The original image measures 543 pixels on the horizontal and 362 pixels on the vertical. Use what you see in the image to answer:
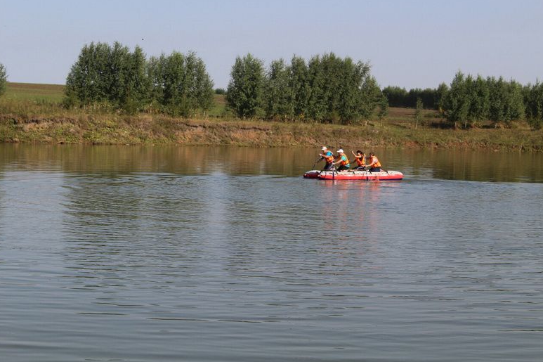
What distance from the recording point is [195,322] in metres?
12.8

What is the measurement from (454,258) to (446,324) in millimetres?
7494

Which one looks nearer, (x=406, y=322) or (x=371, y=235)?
(x=406, y=322)

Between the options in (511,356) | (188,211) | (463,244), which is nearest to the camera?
(511,356)

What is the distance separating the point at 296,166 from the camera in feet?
202

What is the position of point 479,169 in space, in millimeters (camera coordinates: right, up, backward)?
(17626, 1012, -64625)

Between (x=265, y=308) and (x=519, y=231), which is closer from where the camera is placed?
(x=265, y=308)

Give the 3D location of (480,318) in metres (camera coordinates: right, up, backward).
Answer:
(3.70, -2.44, -13.48)

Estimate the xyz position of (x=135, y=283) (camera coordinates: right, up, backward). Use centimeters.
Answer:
(-282, -213, -1587)

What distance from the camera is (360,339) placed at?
12.0 m

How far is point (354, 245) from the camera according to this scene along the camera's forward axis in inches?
878

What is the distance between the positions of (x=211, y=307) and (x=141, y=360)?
3377 mm

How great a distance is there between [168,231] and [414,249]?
7.75 m

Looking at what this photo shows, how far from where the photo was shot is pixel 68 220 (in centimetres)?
2608

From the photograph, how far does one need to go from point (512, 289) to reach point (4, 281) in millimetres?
10589

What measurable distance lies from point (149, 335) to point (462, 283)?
7862 millimetres

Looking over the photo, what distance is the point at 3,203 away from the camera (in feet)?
99.8

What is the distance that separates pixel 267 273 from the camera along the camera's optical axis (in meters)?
17.5

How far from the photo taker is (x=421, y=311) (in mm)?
13930

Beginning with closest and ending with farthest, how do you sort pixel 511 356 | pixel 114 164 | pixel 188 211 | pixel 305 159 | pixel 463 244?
pixel 511 356 < pixel 463 244 < pixel 188 211 < pixel 114 164 < pixel 305 159

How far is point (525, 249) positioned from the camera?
2184 cm

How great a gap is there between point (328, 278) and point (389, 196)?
21691 millimetres

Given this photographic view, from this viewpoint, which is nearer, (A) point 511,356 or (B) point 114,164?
(A) point 511,356
